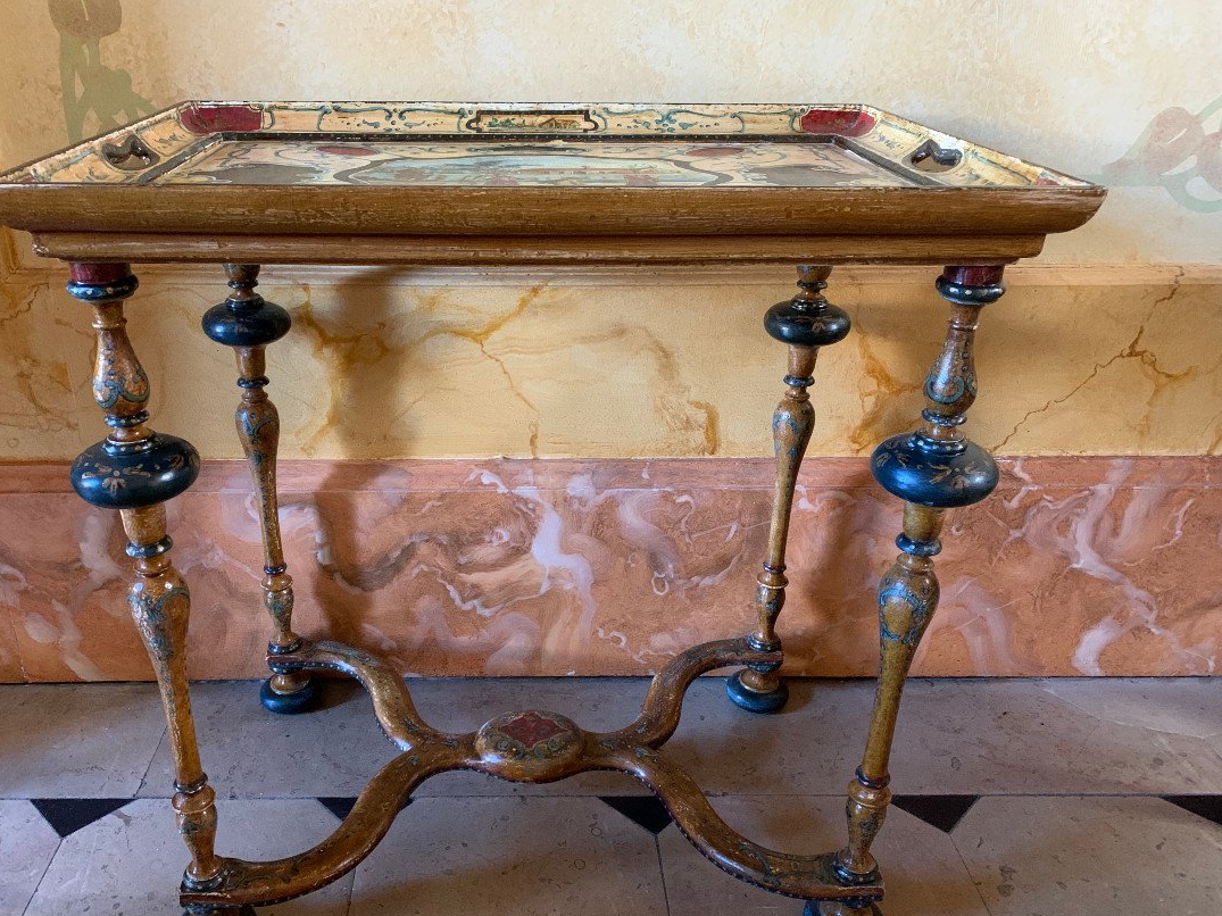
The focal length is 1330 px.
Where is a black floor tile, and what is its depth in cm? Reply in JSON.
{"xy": [75, 812], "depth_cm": 139.9}
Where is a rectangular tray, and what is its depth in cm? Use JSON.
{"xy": [535, 175], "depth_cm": 107.1}
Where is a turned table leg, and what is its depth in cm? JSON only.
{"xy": [154, 585], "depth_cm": 110.3}
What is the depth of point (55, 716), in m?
1.549
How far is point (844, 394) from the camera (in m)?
1.506
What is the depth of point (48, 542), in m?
1.534
